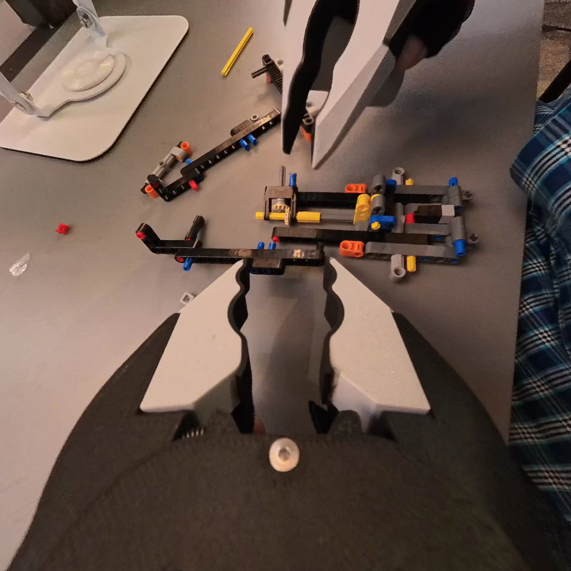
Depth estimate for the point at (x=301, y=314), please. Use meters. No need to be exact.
0.16 meters

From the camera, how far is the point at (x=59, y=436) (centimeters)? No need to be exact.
16 centimeters

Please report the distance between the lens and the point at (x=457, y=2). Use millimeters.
117 millimeters

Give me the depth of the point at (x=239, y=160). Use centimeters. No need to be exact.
21 centimeters

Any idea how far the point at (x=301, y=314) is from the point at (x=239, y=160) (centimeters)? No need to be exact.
15 centimeters

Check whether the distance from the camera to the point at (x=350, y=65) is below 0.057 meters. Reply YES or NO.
NO

